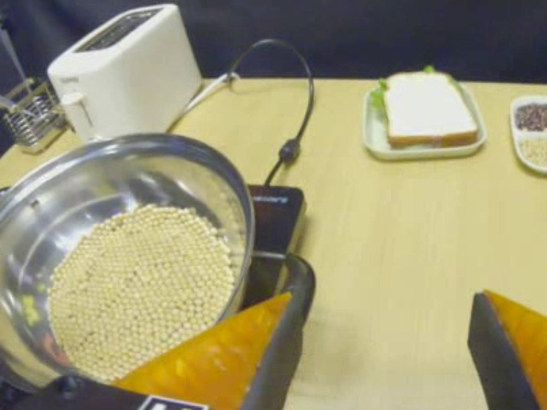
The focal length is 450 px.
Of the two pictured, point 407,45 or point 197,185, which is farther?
point 407,45

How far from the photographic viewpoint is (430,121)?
18.94 inches

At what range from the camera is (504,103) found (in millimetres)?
535

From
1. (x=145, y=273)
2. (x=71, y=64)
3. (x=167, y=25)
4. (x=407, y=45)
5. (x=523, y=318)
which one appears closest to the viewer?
(x=523, y=318)

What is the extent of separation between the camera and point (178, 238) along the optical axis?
37.3cm

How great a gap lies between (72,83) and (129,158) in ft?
0.63

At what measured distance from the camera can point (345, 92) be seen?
0.63 meters

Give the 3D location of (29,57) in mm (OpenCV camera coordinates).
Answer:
(-604, -347, 868)

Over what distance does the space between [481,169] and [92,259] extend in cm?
42.5

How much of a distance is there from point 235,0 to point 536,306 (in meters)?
0.71

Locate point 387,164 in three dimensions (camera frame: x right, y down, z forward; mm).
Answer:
(134, -53, 500)

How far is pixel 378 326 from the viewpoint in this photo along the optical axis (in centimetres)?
35.8

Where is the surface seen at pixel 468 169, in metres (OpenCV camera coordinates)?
(0.224, -0.043, 0.465)

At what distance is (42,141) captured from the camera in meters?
0.64

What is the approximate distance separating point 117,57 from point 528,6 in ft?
2.08

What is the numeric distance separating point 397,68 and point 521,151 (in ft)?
1.17

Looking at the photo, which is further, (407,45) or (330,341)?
(407,45)

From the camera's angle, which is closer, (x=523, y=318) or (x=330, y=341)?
(x=523, y=318)

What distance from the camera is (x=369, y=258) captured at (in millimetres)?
414

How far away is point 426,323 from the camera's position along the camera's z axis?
1.137ft

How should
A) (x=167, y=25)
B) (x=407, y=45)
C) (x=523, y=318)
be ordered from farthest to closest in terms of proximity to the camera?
1. (x=407, y=45)
2. (x=167, y=25)
3. (x=523, y=318)

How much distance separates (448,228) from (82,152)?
0.37 metres

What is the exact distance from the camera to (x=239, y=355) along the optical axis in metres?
0.12
